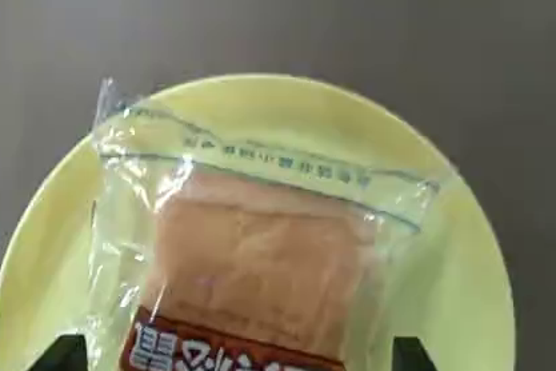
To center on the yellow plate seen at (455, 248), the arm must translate right.
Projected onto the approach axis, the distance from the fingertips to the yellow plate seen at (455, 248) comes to 1.9in.
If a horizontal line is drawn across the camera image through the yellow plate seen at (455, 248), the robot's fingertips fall below it.
